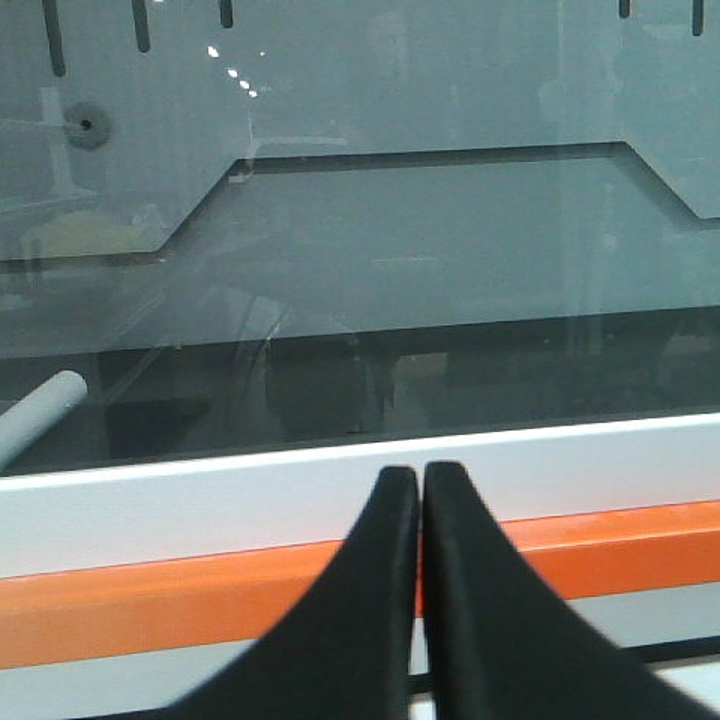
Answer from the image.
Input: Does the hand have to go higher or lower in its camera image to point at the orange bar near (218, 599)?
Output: down
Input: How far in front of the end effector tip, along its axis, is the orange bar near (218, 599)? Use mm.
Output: 108
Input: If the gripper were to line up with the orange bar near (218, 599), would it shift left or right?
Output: left
